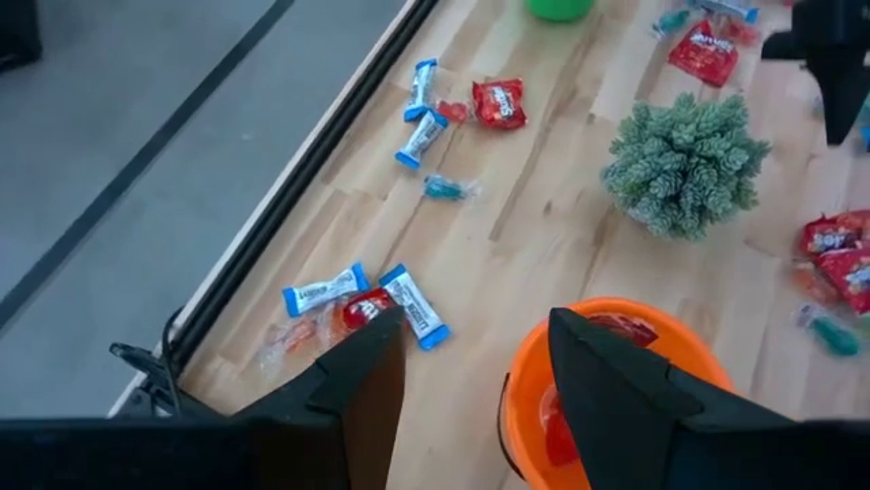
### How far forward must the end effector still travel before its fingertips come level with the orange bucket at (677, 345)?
20.3 cm.

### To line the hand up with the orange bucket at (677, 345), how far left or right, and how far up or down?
Right: 17.7 cm, down: 13.3 cm.

